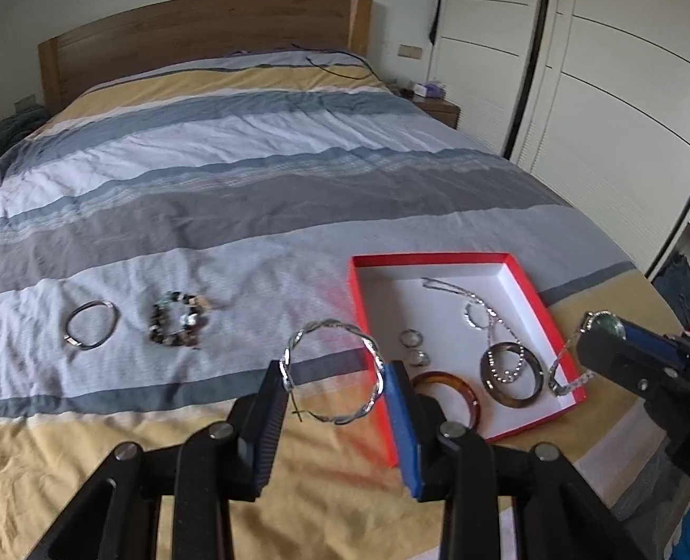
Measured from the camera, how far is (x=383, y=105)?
3.284 feet

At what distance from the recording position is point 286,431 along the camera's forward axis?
0.760 ft

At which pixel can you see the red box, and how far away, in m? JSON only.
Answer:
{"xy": [543, 310], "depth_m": 0.305}

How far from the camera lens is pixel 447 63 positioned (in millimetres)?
1588

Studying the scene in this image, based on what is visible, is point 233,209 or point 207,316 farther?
point 233,209

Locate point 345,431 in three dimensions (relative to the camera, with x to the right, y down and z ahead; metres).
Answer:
(0.001, 0.120, 0.237)

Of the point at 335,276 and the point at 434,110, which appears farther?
the point at 434,110

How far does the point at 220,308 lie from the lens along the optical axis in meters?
0.311

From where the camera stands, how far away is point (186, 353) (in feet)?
0.876

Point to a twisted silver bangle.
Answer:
(334, 378)

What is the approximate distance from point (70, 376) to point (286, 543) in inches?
9.91

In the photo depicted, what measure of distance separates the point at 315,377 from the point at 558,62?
5.093 feet

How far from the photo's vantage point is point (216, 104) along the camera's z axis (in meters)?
0.874

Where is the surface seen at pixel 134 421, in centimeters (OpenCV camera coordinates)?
(-17.6, 11.8, 21.0)

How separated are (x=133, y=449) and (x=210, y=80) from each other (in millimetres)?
1386

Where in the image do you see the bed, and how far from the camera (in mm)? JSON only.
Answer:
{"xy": [288, 204], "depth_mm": 450}

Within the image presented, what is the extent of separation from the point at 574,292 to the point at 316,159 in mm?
491

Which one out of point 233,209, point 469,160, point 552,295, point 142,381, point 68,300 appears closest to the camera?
point 142,381

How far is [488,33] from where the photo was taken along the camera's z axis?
1208 mm

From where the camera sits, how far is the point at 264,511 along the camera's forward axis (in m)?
0.178
